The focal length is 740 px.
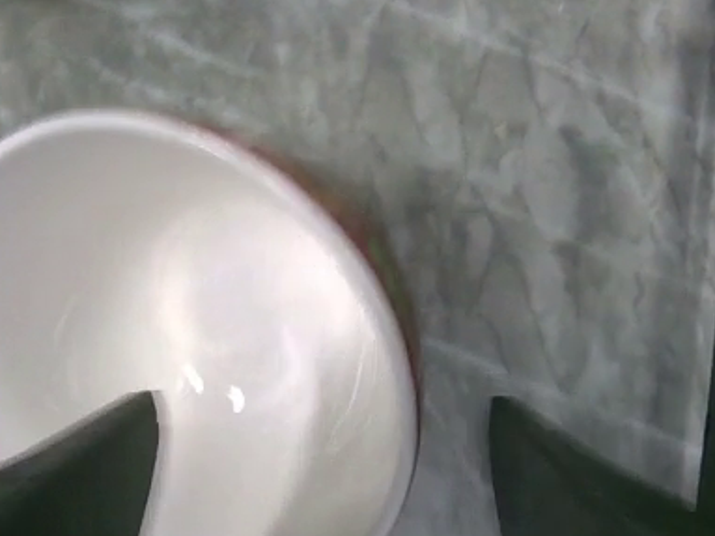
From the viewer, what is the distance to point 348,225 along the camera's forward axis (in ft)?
0.62

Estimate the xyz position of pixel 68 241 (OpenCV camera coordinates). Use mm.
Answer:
(-71, -6, 179)

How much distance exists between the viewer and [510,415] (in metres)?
0.13

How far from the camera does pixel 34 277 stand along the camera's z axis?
17.7cm

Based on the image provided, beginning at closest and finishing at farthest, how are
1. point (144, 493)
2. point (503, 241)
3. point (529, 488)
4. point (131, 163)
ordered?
point (529, 488) < point (144, 493) < point (131, 163) < point (503, 241)

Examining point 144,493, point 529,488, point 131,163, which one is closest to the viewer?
point 529,488

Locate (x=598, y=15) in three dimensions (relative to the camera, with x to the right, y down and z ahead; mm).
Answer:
(52, -55, 165)

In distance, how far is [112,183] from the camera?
0.17 metres

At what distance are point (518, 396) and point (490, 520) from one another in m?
0.04

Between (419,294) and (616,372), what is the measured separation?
55mm

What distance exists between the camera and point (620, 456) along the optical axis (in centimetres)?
19.5

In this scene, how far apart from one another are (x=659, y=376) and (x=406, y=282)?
0.226ft

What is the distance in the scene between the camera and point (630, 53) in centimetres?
16.5

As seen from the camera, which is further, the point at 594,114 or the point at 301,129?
the point at 301,129

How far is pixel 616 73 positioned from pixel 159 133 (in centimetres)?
10.1

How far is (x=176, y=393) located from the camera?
212 millimetres

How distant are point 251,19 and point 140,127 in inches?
2.53

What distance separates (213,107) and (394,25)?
5.3cm

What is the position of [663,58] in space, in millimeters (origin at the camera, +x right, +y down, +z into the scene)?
(67, -45, 164)

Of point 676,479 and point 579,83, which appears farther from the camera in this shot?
point 676,479

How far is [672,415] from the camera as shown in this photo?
0.614 feet

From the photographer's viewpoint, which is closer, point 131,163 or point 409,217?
point 131,163

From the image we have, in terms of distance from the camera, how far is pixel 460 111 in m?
0.18
